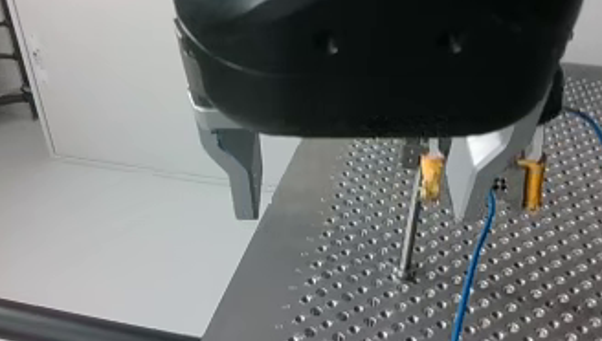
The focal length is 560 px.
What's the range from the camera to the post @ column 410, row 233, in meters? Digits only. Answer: 0.425
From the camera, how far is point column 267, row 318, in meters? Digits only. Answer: 0.405
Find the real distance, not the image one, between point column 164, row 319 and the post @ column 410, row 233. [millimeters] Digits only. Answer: 1033
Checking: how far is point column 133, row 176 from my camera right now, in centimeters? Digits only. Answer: 180.2
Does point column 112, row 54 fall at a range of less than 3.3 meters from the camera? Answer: yes
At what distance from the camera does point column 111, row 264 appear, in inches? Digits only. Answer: 57.9
